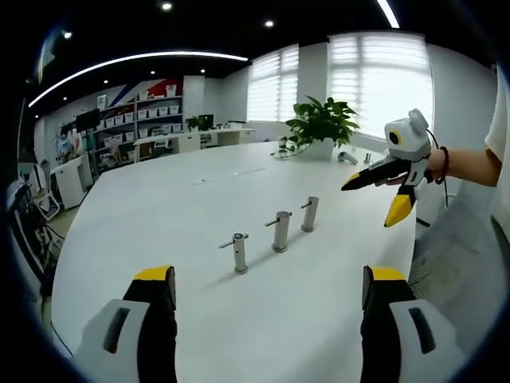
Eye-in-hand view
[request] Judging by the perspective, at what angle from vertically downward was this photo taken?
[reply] around 66 deg
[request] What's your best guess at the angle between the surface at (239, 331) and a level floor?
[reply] around 0 deg
